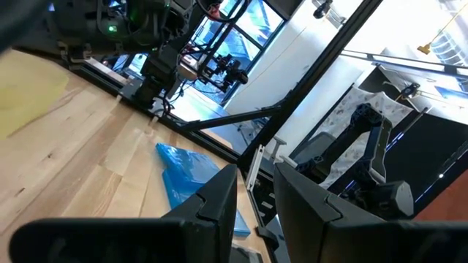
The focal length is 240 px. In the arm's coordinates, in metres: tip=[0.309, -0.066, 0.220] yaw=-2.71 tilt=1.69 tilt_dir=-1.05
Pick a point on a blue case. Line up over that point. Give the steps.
Blue case: at (191, 169)
Spot straight below the gripper: below the picture
Error right in the picture ≈ -0.007 m
Error up in the picture ≈ 0.394 m
Picture right, in the arm's axes = (cos(yaw), sin(yaw)) = (cos(-2.71), sin(-2.71)) = (-0.908, -0.418)
Picture up, in the arm's axes = (-sin(yaw), cos(yaw)) = (0.418, -0.908)
Move = error right * picture right + error up * picture up = -0.007 * (-0.908, -0.418) + 0.394 * (0.418, -0.908) = (0.171, -0.355) m
Goal = tip + move = (0.309, -0.066) + (0.171, -0.355) = (0.480, -0.421) m
Distance to move = sqrt(0.171^2 + (-0.355)^2) = 0.394 m
Lined up before moving (within 0.02 m)? 0.394 >= 0.02, so no
